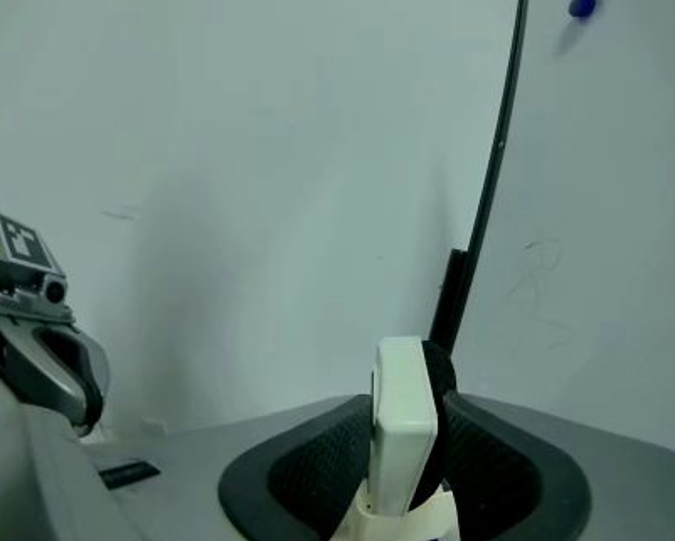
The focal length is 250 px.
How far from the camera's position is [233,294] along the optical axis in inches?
27.20

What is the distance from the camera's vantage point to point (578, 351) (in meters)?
0.097

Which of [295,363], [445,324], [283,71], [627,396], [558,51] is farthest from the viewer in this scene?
[295,363]

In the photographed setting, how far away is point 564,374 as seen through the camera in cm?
10.3

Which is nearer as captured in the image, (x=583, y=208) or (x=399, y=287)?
(x=583, y=208)

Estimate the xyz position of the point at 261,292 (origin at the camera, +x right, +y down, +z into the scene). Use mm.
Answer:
(-203, 58, 697)

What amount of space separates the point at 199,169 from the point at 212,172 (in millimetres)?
37

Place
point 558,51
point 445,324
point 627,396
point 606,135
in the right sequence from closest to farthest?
point 627,396, point 606,135, point 558,51, point 445,324

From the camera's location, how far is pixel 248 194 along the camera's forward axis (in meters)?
0.634

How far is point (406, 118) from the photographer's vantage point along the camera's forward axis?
61.2 cm

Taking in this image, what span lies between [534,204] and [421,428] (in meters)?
0.173

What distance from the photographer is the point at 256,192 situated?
63.5cm

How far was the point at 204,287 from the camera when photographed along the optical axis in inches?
26.73

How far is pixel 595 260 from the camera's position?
93 millimetres

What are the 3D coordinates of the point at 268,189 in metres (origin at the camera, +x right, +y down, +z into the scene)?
(-0.177, -0.198, 0.635)

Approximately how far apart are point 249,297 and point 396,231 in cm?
43.6

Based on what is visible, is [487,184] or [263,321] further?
[263,321]

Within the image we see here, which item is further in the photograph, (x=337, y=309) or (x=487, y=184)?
(x=337, y=309)

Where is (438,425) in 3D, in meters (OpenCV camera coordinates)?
(0.038, 0.064, 0.089)

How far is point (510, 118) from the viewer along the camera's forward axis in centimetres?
18.4

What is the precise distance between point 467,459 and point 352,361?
2.412ft

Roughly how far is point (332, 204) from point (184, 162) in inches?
15.41

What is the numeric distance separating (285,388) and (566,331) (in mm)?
804
